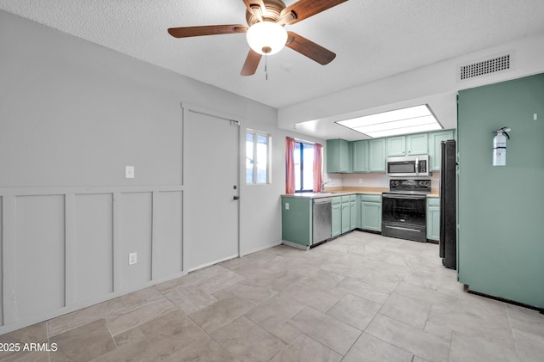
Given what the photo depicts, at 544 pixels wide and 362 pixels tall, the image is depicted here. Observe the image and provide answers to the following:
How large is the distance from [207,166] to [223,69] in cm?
126

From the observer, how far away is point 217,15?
73.2 inches

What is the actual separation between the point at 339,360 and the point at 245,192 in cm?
254

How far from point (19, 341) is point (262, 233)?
2.87m

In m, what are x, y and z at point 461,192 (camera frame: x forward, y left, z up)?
(2.55, -2.09, -0.12)

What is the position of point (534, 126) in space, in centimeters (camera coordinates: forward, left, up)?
(216, -245, 51)

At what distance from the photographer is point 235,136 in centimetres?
355

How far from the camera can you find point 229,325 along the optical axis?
1944 mm

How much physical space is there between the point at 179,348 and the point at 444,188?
3607 millimetres

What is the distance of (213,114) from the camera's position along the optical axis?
10.6ft

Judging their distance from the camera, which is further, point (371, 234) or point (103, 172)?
point (371, 234)

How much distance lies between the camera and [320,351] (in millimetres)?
1645

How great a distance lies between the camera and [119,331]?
1864mm

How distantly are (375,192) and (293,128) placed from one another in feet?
8.44

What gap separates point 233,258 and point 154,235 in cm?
129

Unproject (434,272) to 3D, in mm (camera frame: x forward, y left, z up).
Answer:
(3021, -2117, -1187)

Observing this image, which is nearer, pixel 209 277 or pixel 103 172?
pixel 103 172

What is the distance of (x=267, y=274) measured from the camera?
295 centimetres

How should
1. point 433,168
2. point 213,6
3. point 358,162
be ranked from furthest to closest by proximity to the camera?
point 358,162, point 433,168, point 213,6

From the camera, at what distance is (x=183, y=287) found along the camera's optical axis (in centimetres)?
263

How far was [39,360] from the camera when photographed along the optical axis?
1561 millimetres

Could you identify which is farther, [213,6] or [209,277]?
[209,277]

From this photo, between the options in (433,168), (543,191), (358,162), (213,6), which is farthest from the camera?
(358,162)
